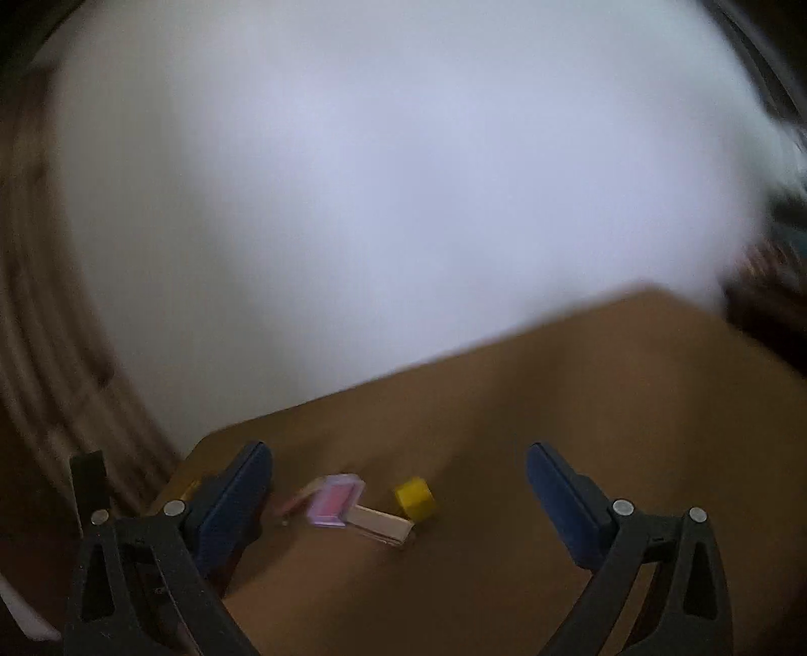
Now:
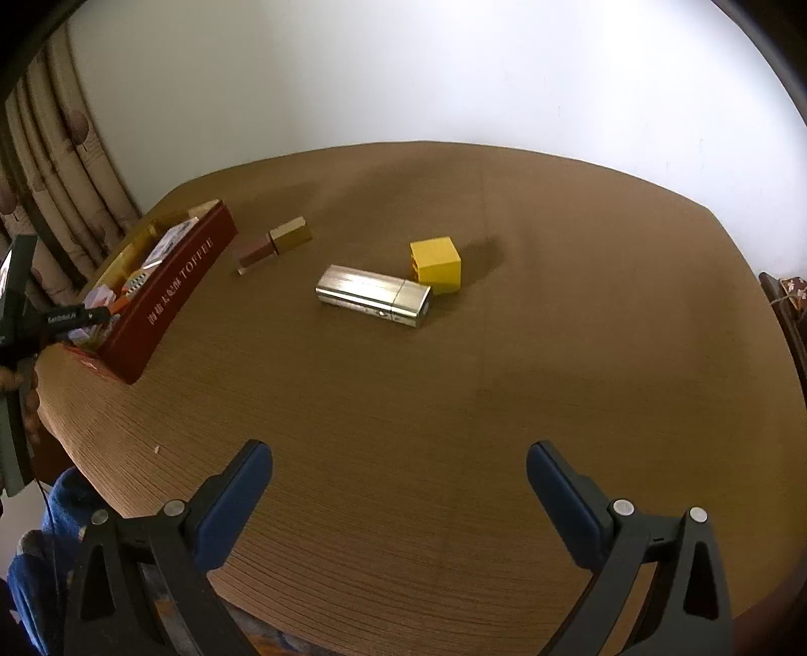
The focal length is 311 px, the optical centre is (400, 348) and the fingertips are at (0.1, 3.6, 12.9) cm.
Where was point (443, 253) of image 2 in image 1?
[419, 493]
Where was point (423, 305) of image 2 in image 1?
[409, 533]
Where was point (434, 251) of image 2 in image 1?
[412, 493]
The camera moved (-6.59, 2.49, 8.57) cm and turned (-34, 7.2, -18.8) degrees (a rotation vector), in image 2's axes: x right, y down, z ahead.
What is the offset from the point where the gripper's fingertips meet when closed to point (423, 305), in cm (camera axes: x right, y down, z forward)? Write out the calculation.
In image 1: (409, 533)
Lens distortion: too large to triangulate
Estimated depth: about 20.8 cm
Right of the camera = (x - centre x) * depth / focal length = (423 - 400) * 20.8 / 311 = 1.5 cm
Down from the camera = (y - centre y) * depth / focal length = (305 - 348) * 20.8 / 311 = -2.9 cm
From the fingertips = (right, down, depth) - fingertips = (1.5, -2.9, 20.8) - (0.1, 3.6, 12.9) = (1.4, -6.5, 7.9) cm
Is that point where the fingertips would close? no
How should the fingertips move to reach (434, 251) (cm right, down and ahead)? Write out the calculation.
In image 1: (412, 493)
Lens distortion: small
With the camera's turn undone = (412, 493) rotated by (34, -7.2, 18.8) degrees = (358, 292)
Shift in x = 358 - 434 = -76 px
Pixels from centre = 358 - 400 = -42 px
Depth = (focal length * move right - pixels from centre * move ahead) / shift = (311 * (-6.59) - (-42) * 8.57) / (-76) = (-2049.49 - (-359.94)) / (-76) = -1689.55 / (-76) = 22.2 cm
Right of the camera: about 2.5 cm
Down from the camera: about -7.2 cm
From the fingertips = (right, down, depth) - fingertips = (2.5, -7.2, 22.2) - (0.1, 3.6, 12.9) = (2.4, -10.8, 9.3) cm
Is that point where the fingertips would close? no
